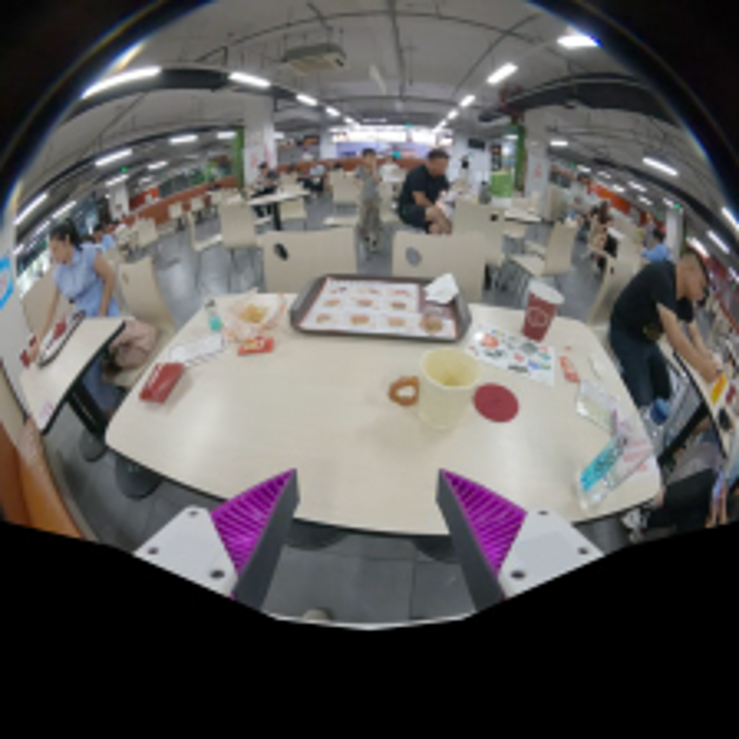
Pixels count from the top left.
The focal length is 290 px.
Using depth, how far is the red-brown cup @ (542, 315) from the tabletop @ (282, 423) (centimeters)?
about 61.0 centimeters

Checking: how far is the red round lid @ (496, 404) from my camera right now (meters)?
about 0.486 meters

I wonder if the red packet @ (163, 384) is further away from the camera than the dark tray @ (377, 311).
no

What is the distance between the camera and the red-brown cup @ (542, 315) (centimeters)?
about 58.8 centimeters

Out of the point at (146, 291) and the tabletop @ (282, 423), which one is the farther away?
the point at (146, 291)

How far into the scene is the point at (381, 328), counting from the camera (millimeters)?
about 648 millimeters

